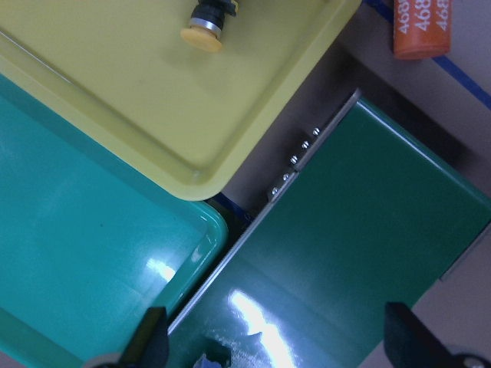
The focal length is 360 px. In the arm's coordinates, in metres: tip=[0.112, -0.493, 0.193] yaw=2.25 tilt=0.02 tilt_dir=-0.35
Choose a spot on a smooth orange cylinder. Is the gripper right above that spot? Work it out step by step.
Smooth orange cylinder: at (422, 21)
Spot straight below the gripper: (264, 236)
Gap right in the image ~ 0.130 m
Gap up in the image ~ 0.169 m
Image right, in the arm's axes = (cos(yaw), sin(yaw)) = (cos(2.25), sin(2.25)) = (-0.628, 0.778)
Image up, in the arm's axes = (-sin(yaw), cos(yaw)) = (-0.778, -0.628)
Move = gap right * image right + gap up * image up = 0.130 * (-0.628, 0.778) + 0.169 * (-0.778, -0.628) = (-0.213, -0.005) m
New position = tip + move = (0.112, -0.493) + (-0.213, -0.005) = (-0.101, -0.498) m
Distance to move = sqrt((-0.213)**2 + (-0.005)**2) = 0.213 m
Lined up (within 0.02 m)? 0.213 >= 0.02, so no
